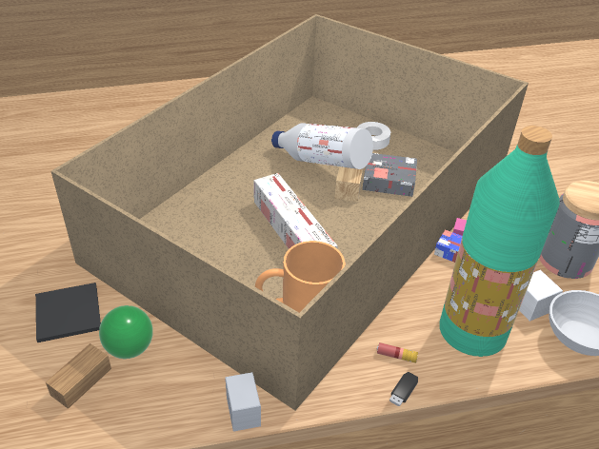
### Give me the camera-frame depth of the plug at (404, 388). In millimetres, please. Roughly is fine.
814 millimeters.

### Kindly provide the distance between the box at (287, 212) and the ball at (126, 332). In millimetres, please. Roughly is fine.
308 millimeters.

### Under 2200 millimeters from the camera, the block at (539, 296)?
Yes.

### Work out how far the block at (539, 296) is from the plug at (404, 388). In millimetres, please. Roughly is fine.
227 millimeters.

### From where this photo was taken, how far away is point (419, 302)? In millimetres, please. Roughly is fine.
928 millimeters.

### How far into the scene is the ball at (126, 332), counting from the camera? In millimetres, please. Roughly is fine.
796 millimeters.

